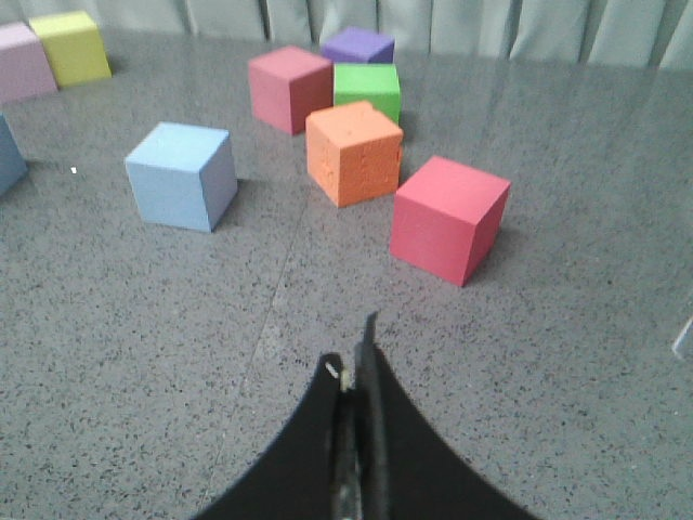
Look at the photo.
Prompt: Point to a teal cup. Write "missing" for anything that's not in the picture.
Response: missing

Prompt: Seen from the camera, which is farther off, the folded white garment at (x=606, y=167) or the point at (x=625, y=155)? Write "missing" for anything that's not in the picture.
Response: missing

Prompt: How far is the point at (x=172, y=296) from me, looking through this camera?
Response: 14.7 inches

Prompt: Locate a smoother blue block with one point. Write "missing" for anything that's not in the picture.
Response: (x=181, y=174)

